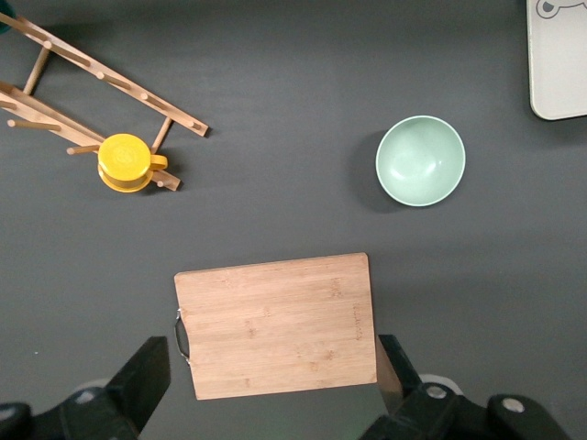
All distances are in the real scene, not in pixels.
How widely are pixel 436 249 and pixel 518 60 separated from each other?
0.329 meters

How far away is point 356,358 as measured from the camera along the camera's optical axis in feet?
2.064

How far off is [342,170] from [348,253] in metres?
0.142

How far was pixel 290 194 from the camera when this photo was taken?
23.49 inches

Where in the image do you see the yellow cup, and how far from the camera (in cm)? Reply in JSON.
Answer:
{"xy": [128, 162], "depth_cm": 48.6}

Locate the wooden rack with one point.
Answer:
[102,79]

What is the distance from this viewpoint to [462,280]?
2.026 ft

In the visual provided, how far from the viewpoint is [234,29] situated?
55.6 cm

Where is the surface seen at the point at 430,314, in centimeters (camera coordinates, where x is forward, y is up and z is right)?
(62.8, -16.1, 23.8)

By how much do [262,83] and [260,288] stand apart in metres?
0.337

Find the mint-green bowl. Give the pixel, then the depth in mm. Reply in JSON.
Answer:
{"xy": [420, 160], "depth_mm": 575}

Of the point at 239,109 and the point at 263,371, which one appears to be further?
the point at 263,371

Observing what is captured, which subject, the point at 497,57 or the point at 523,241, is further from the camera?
the point at 523,241

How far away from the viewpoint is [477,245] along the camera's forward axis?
1.994 feet

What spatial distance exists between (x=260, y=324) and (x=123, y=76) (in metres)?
0.467

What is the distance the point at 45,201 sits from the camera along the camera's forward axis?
60.0 centimetres

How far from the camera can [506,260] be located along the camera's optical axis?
0.612 m

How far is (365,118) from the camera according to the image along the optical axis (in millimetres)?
577

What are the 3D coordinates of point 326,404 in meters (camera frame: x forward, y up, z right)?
(0.656, -0.336, 0.055)
